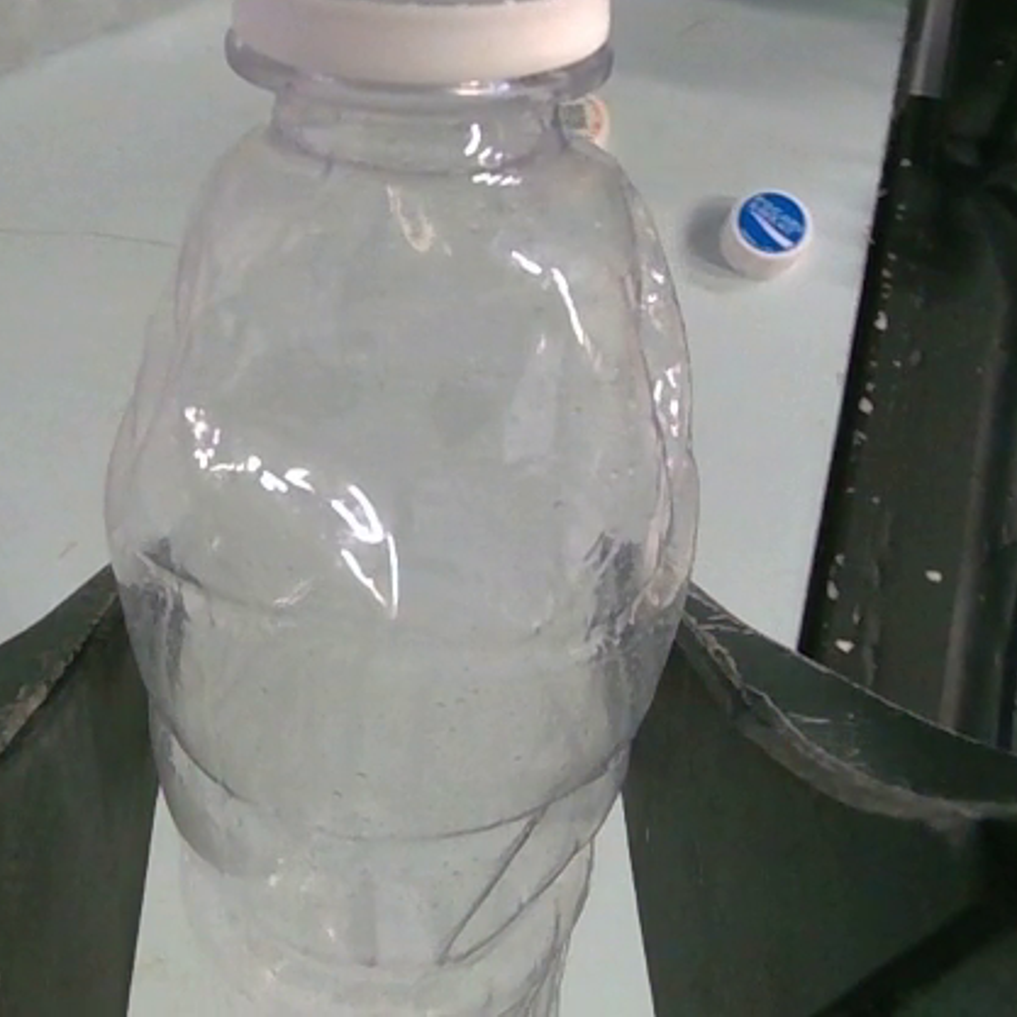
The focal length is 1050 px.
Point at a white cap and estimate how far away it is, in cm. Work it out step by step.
Position in the image: (764, 237)
Opposite edges: (732, 267), (798, 201)
Apparent span = √((798 - 732)² + (267 - 201)²) = 93 px
True span ≈ 3.2 cm
Depth = focal length × true span / apparent span = 1050 × 3.2 / 93 = 36.1 cm
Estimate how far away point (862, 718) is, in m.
0.084
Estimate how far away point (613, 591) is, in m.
0.096
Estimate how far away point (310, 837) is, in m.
0.103
